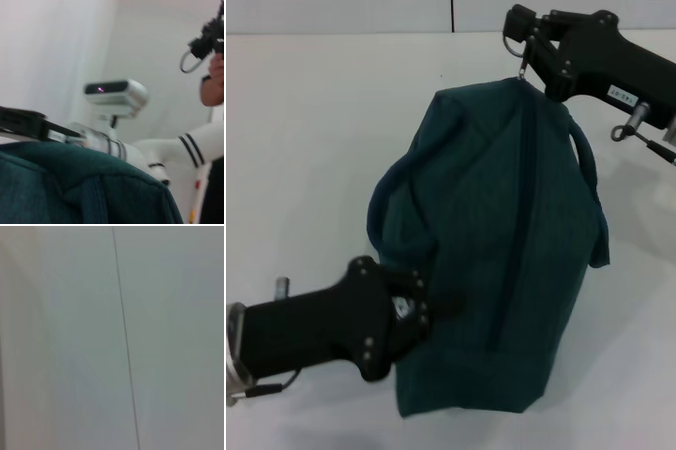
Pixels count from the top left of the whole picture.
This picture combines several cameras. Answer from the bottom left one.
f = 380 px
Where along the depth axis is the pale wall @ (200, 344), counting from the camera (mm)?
The estimated depth of the pale wall @ (200, 344) from the camera is 550 millimeters.
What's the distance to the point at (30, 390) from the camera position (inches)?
The point at (30, 390) is at a depth of 44.2 inches.
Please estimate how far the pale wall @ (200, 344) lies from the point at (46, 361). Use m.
The direct distance between the pale wall @ (200, 344) and the point at (46, 361) works out to 0.571 meters.
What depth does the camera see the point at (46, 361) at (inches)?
The camera is separated from the point at (46, 361) by 40.5 inches.
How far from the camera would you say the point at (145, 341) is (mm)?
The range from the camera to the point at (145, 341) is 658 millimeters.
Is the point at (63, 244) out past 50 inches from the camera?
No.
